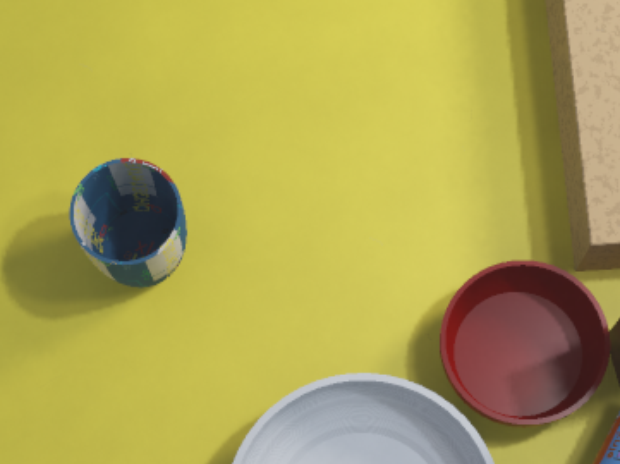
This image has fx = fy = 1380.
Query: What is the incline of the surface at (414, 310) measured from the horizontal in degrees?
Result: 0
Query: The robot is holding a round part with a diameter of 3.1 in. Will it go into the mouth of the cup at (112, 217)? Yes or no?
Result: No.
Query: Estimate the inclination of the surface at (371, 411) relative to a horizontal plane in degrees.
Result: 38
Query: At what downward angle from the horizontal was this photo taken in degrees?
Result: 72
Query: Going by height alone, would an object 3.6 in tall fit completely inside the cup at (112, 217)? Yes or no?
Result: No.
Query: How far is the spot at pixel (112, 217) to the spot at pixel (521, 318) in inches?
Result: 9.6
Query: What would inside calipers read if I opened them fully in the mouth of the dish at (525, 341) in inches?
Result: 3.4
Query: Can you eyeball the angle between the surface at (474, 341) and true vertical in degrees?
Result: 90
